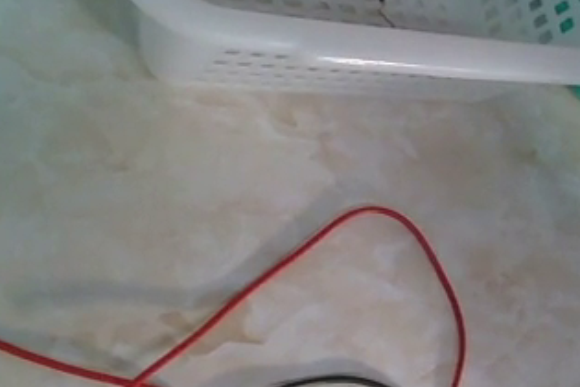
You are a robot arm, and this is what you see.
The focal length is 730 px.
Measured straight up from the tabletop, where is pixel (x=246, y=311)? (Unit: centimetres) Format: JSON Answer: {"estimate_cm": 0.0}
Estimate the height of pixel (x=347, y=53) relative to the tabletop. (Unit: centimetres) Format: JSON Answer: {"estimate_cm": 10.5}
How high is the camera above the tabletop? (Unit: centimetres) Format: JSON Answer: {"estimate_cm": 29.6}
